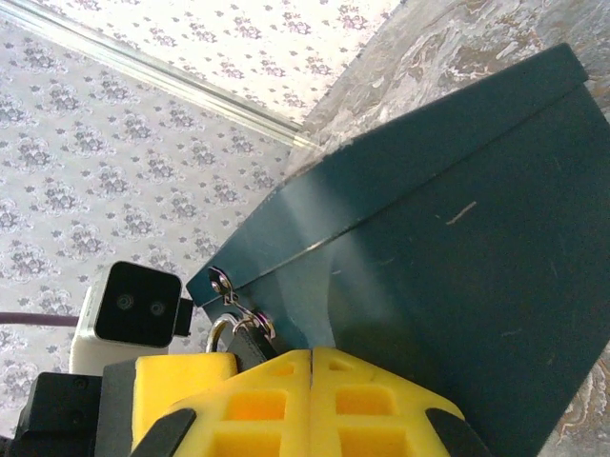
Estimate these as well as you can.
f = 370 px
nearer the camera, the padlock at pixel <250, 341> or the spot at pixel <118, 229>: The padlock at pixel <250, 341>
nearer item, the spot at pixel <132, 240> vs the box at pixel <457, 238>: The box at pixel <457, 238>
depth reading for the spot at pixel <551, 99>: 11 cm
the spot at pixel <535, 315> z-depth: 9 cm
